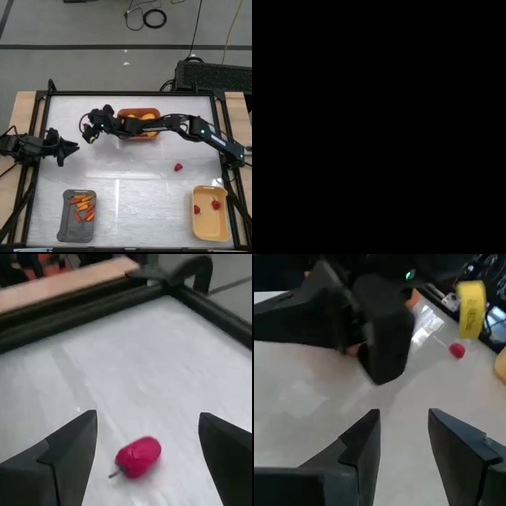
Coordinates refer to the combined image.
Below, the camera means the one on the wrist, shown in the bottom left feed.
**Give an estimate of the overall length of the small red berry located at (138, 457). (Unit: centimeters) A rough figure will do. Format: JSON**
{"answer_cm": 5}

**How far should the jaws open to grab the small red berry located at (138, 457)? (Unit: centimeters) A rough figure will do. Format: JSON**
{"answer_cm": 3}

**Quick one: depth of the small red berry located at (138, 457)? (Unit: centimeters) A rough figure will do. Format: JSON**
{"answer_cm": 17}

